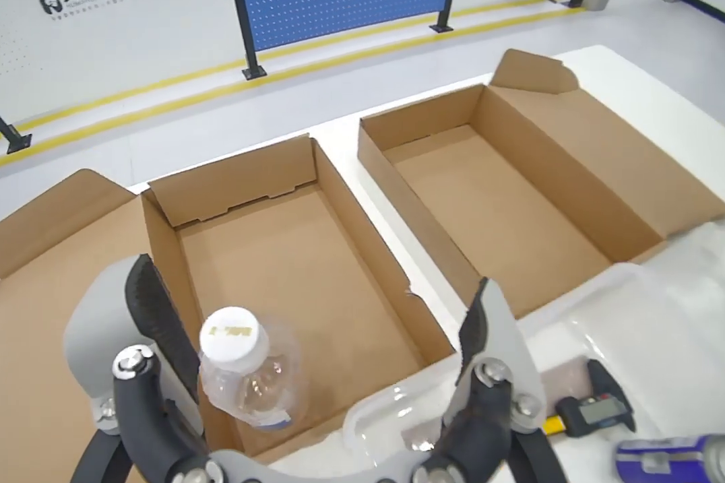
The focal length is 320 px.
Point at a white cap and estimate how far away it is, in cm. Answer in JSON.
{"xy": [234, 340], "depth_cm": 18.2}
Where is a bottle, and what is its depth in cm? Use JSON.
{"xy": [253, 377], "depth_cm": 18.7}
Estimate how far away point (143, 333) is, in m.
0.092
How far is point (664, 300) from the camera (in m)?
0.256
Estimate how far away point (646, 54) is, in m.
2.226
